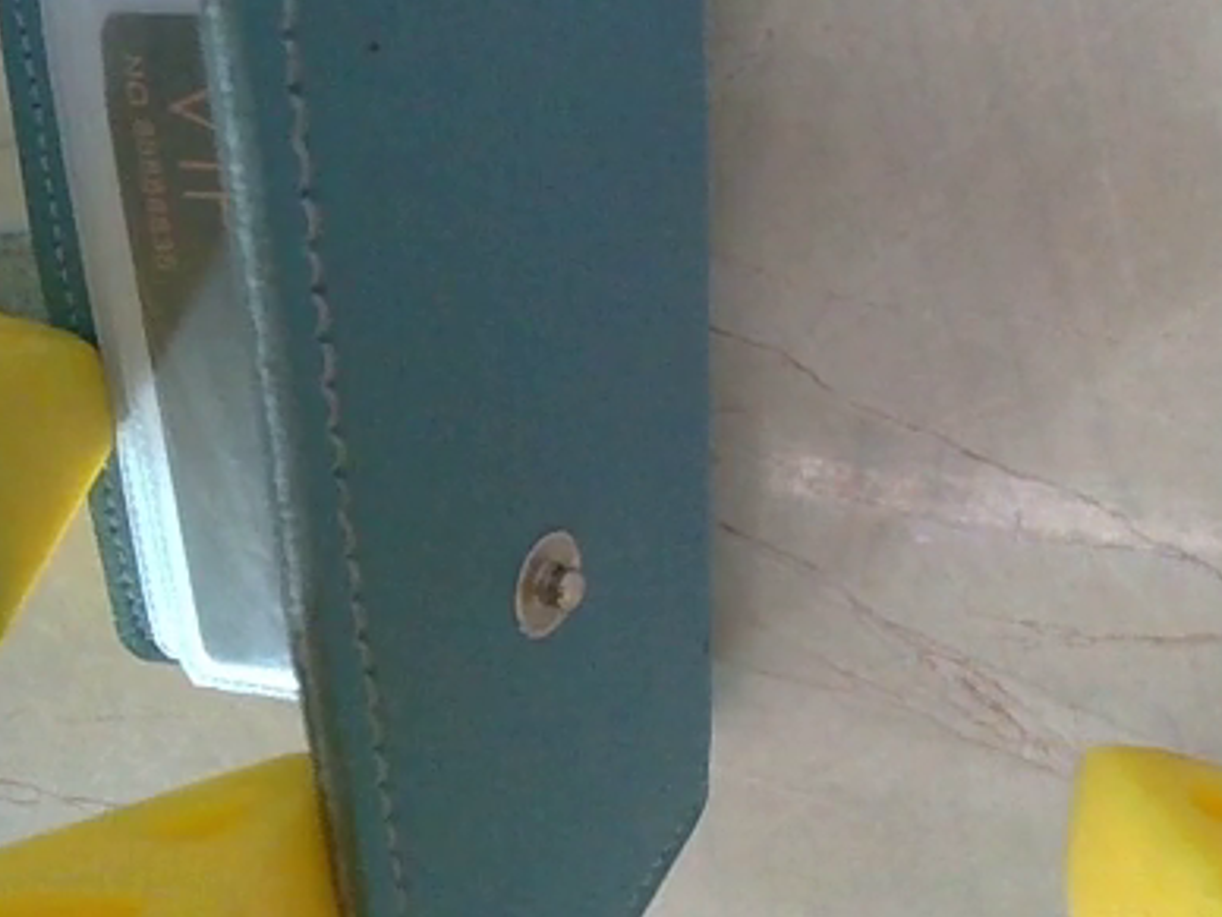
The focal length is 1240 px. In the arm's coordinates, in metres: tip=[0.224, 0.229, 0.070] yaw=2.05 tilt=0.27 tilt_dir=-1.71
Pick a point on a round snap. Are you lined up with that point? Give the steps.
Round snap: at (546, 587)
Going straight down, the gripper lands at: (821, 493)
Offset right in the image ≈ -0.020 m
Offset up in the image ≈ 0.007 m, after correcting for the viewing angle (in raw pixels, the point is below the landing spot)
Image right, in the arm's axes = (cos(yaw), sin(yaw)) = (cos(2.05), sin(2.05)) = (-0.461, 0.887)
Image up, in the arm's axes = (-sin(yaw), cos(yaw)) = (-0.887, -0.461)
Move = offset right * image right + offset up * image up = -0.020 * (-0.461, 0.887) + 0.007 * (-0.887, -0.461) = (0.003, -0.021) m
New position = tip + move = (0.224, 0.229) + (0.003, -0.021) = (0.227, 0.208) m
Distance to move = sqrt(0.003^2 + (-0.021)^2) = 0.021 m
Lined up (within 0.02 m)? 0.021 >= 0.02, so no
